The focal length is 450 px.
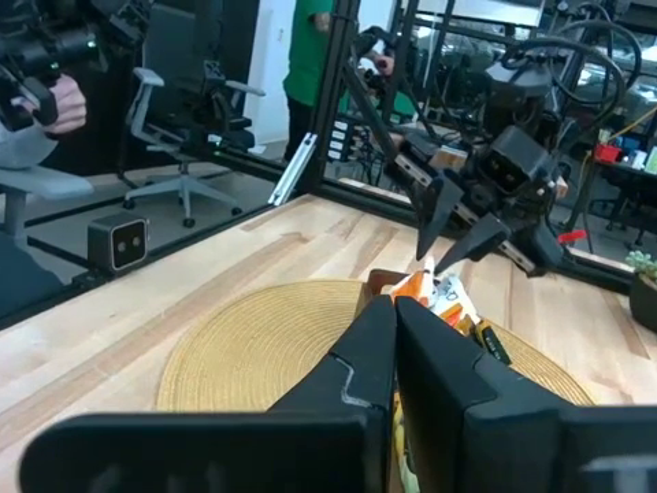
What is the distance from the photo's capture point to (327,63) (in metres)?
0.747

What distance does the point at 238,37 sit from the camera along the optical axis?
325.6cm

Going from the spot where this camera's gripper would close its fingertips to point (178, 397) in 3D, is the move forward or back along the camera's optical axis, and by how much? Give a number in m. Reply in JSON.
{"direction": "forward", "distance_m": 0.206}

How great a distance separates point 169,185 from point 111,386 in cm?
291.5

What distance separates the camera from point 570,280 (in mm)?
675

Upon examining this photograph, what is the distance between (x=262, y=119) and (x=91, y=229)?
341.3 cm

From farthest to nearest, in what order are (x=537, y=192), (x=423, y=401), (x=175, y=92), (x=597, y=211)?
1. (x=597, y=211)
2. (x=175, y=92)
3. (x=537, y=192)
4. (x=423, y=401)

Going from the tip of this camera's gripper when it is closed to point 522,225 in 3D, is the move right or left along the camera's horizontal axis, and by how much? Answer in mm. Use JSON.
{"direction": "right", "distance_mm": 160}

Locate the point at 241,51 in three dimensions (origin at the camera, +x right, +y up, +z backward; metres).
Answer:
(-0.630, 1.432, -3.314)

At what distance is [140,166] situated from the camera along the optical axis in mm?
3260

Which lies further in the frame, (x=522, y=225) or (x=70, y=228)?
(x=70, y=228)

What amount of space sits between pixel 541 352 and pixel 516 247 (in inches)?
4.89

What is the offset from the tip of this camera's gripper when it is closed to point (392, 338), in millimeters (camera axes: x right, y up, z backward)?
(-7, 2, 27)

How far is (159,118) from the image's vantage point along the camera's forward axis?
262.4 cm

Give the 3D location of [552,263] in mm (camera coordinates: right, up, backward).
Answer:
(208, -16, -398)

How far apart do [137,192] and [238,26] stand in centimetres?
141.0

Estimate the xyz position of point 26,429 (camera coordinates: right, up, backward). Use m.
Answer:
(-0.177, -0.108, -0.273)

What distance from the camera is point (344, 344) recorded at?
0.257 ft

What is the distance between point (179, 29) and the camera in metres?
2.515

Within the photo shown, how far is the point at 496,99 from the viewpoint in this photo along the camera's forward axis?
0.411m

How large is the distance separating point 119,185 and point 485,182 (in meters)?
3.163

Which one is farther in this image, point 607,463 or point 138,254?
point 138,254

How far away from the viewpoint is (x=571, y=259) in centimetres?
70.5

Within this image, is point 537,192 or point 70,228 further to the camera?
point 70,228

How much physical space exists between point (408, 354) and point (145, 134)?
2749mm

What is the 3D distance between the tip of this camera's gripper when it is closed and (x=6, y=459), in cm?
26.1

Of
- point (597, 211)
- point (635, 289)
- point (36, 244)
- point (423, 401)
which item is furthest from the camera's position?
point (597, 211)
